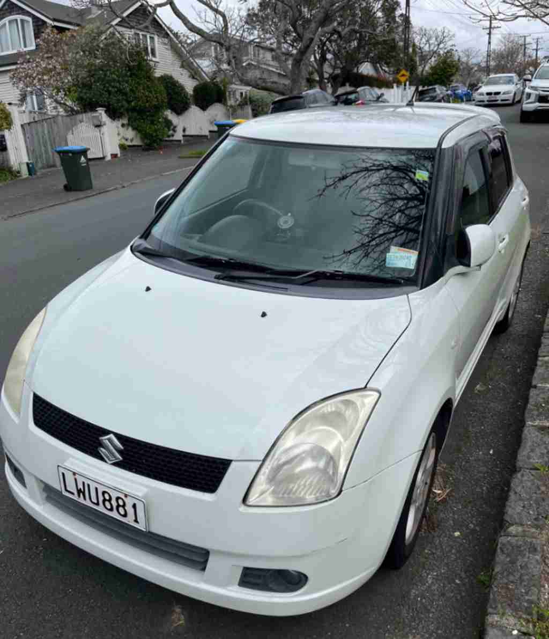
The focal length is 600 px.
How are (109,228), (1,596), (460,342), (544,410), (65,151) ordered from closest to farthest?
(1,596) < (460,342) < (544,410) < (109,228) < (65,151)

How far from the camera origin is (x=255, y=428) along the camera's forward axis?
2021mm

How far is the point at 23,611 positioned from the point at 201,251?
1.80 m

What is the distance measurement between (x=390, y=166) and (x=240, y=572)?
2.08 metres

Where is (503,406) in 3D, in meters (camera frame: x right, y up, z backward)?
(1.52, -0.58, -3.97)

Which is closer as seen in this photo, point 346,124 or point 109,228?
point 346,124

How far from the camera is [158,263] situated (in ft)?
10.1

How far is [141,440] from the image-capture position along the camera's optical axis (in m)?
2.07

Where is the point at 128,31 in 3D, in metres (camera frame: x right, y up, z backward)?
(-7.71, 15.25, -31.72)

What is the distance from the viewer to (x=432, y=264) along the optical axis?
277 cm

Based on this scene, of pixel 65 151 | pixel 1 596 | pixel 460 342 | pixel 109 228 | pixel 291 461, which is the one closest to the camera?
pixel 291 461

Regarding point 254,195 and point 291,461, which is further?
point 254,195

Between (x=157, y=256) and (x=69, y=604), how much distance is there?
5.50ft

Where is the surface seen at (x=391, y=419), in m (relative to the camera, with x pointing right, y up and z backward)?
(0.42, -0.36, -2.14)

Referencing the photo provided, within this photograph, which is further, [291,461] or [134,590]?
[134,590]

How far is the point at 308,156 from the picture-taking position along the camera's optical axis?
3264mm

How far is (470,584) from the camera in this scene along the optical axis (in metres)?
2.56

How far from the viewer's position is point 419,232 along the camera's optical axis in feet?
9.39

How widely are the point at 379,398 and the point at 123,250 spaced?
1932 millimetres

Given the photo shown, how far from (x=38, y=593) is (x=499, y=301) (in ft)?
10.7

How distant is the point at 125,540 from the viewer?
2.17 meters

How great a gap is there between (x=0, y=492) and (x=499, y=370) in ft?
11.1

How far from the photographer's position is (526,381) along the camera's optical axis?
4.26 m
